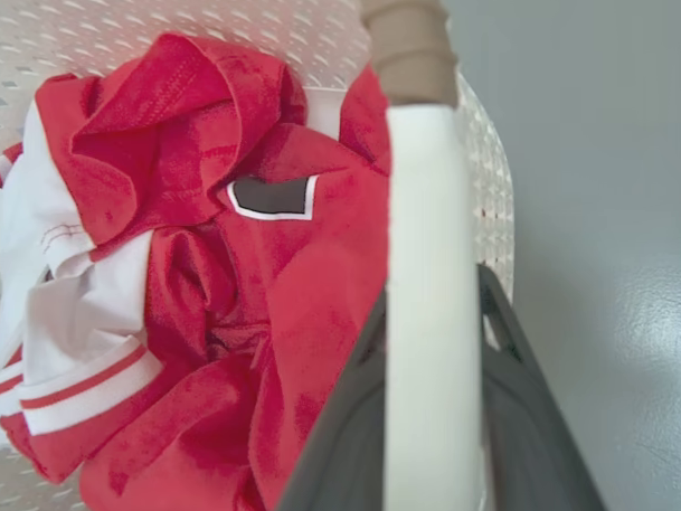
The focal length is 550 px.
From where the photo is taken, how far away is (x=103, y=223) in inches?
8.27

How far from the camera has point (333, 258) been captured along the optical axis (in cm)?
15.9

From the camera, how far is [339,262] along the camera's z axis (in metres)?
0.157

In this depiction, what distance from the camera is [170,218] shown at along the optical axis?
0.210 m

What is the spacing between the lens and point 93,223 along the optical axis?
211 millimetres

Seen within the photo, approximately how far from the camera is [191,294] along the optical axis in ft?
0.674
